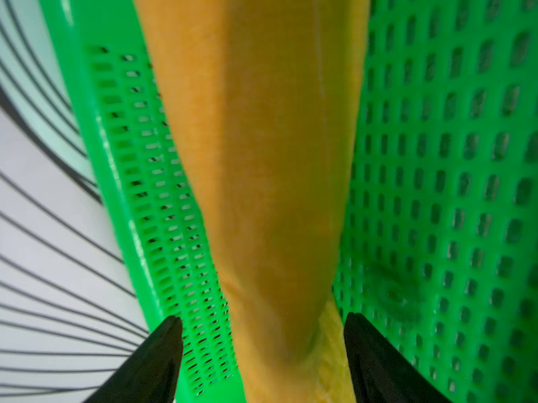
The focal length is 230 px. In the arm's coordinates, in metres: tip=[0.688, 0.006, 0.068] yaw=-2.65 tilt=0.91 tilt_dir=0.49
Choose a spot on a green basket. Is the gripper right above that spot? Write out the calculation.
Green basket: pixel (458, 267)
Spot straight below the gripper: (336, 268)
Gap right in the image: about 0.043 m
Gap up in the image: about 0.032 m
Image right, in the arm's axes = (cos(yaw), sin(yaw)) = (cos(-2.65), sin(-2.65)) = (-0.882, -0.472)
Image up, in the arm's axes = (-sin(yaw), cos(yaw)) = (0.472, -0.882)
Move = gap right * image right + gap up * image up = 0.043 * (-0.882, -0.472) + 0.032 * (0.472, -0.882) = (-0.023, -0.049) m
Target = tip + move = (0.688, 0.006) + (-0.023, -0.049) = (0.665, -0.043) m
Distance to move = sqrt((-0.023)^2 + (-0.049)^2) = 0.054 m
Lined up (within 0.02 m)? 0.054 >= 0.02, so no
